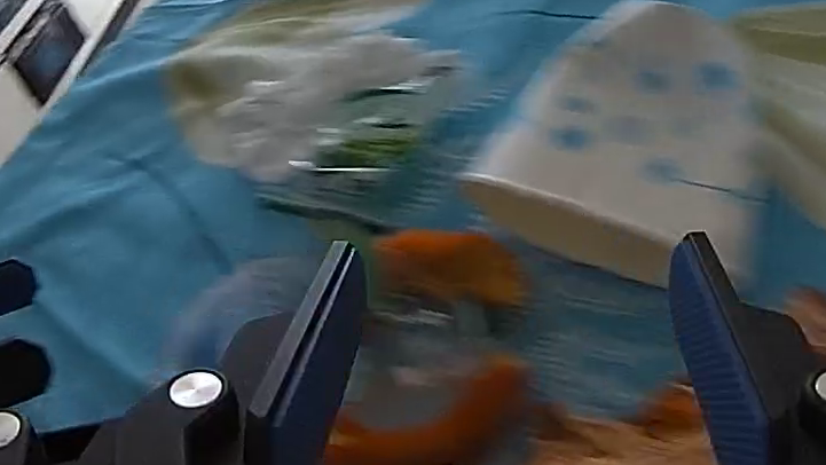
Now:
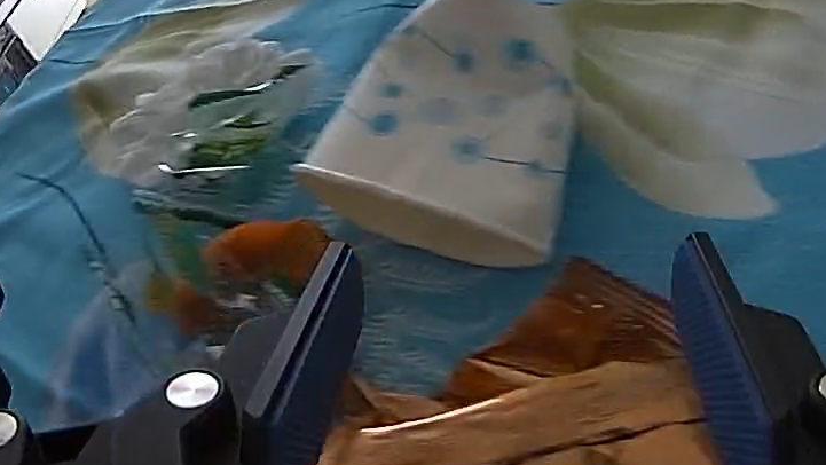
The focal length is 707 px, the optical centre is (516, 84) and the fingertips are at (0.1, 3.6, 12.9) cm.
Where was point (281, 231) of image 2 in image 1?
[455, 242]
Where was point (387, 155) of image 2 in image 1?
[575, 170]
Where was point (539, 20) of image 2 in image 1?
[729, 44]
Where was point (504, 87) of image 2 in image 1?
[695, 110]
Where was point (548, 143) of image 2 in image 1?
[743, 170]
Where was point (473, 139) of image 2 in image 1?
[666, 160]
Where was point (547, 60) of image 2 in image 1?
[741, 86]
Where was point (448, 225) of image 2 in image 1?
[639, 245]
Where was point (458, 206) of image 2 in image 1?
[654, 227]
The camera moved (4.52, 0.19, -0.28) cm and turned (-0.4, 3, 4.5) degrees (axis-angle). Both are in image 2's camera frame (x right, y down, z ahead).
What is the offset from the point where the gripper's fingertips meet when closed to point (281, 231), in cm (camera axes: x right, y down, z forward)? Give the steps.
Same point in image 1: (455, 242)
Lens distortion: too large to triangulate
Depth by eye ≈ 21.0 cm
Right of the camera ≈ -7.4 cm
Down from the camera ≈ 4.6 cm
Offset = (right, down, depth) - fingertips = (-7.4, 4.6, 21.0) - (0.1, 3.6, 12.9) = (-7.5, 1.0, 8.1) cm
Between the fingers? no
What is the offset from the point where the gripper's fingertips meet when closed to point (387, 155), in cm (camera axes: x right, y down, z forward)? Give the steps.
Same point in image 1: (575, 170)
Lens distortion: small
Corrected for the turn = (575, 170) rotated by (0.4, -3, -4.5) degrees = (544, 161)
Shift in x = 544 - 387 = 157 px
Pixels from centre = 544 - 516 = 28 px
Depth = (focal length × move right - pixels from centre × move ahead) / shift = (707 × 4.52 - 28 × (-0.28)) / 157 = (3195.64 - (-7.84)) / 157 = 3203.48 / 157 = 20.4 cm
Right of the camera = (x - centre x) × depth / focal length = (387 - 516) × 20.4 / 707 = -3.7 cm
Down from the camera = (y - centre y) × depth / focal length = (155 - 84) × 20.4 / 707 = 2.0 cm
Offset = (right, down, depth) - fingertips = (-3.7, 2.0, 20.4) - (0.1, 3.6, 12.9) = (-3.8, -1.6, 7.5) cm
Between the fingers? no
